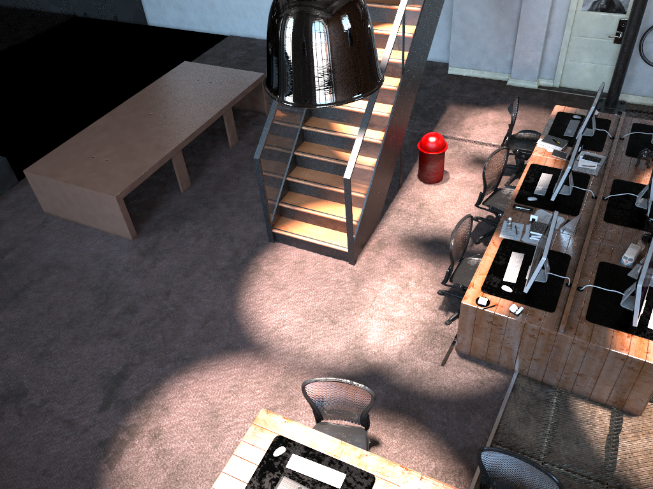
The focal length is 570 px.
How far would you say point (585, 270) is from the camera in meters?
5.51

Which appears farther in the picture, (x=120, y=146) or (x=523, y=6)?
(x=523, y=6)

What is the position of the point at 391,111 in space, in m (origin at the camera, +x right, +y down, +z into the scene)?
(0.79, -1.61, 6.80)

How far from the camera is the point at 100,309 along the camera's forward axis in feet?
21.7

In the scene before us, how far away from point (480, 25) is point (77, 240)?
7.39 m

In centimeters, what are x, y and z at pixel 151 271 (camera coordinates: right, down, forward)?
(-218, 34, 703)

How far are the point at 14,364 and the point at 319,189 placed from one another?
3.95 metres

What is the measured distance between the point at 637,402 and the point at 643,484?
69 centimetres

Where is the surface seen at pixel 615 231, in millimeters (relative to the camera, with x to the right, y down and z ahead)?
(3019, -136, 5904)

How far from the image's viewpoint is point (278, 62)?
192cm

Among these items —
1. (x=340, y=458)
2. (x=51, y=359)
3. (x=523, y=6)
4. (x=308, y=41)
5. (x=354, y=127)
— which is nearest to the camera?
(x=308, y=41)

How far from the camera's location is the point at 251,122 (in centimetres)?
965

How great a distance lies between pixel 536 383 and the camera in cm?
547

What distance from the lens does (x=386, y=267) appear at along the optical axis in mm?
6805

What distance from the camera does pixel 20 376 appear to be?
5958 millimetres

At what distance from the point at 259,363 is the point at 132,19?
1043 centimetres

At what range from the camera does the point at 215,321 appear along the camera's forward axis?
6.34 m

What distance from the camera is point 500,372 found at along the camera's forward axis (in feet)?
18.3

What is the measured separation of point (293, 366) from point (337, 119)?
324cm

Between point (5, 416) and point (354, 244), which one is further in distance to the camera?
point (354, 244)

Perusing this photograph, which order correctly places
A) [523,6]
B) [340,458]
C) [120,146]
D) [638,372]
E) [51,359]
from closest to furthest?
1. [340,458]
2. [638,372]
3. [51,359]
4. [120,146]
5. [523,6]

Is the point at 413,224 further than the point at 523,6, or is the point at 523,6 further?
the point at 523,6

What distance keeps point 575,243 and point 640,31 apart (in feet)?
15.8
